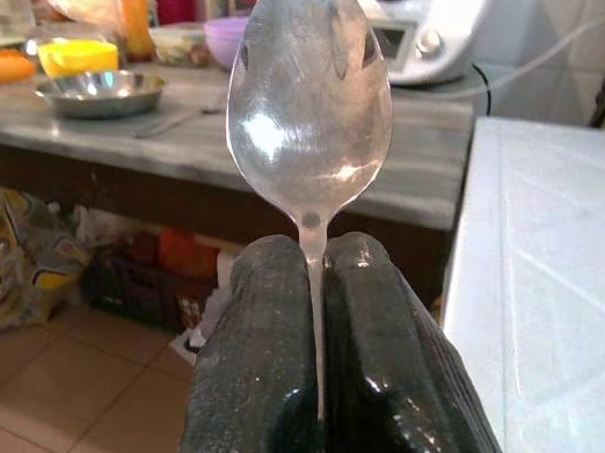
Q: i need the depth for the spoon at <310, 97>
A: Looks like 4.7 in.
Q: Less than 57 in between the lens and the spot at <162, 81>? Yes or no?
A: yes
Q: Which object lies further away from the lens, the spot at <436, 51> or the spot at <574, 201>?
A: It would be the spot at <436, 51>.
